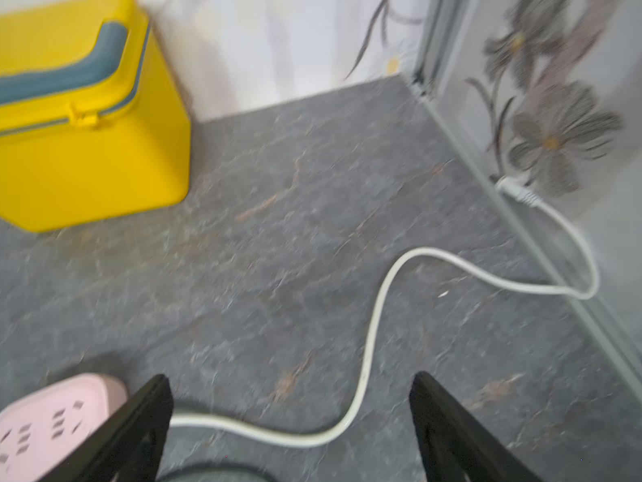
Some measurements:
**Question:** What forward advance puts the fingertips level with the yellow box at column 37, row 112? I need it in millimeters. Don't use digits.
**Answer:** One hundred sixty-nine millimetres.

**Question:** Is the yellow box leftward or rightward of the gripper?
**Answer:** Left.

**Question:** Along the gripper frame's vertical axis, how far is the yellow box from where the gripper points? I need it in millimeters. Don't use digits.
**Answer:** Up by seventy-three millimetres.

